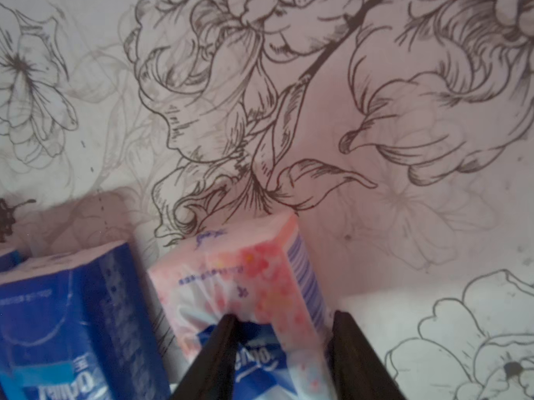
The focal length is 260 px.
Query: Checking alignment with the pink-white packet at (254,270): does the arm go left or right?
Result: left
Query: what depth is the pink-white packet at (254,270) at
Use centimetres. No need to be exact. Leave out the unit.
Result: 8
Query: In the wrist camera, up or down from the end effector centerline, how far is the pink-white packet at (254,270), in centimetres? No need to be exact.
Result: up: 3
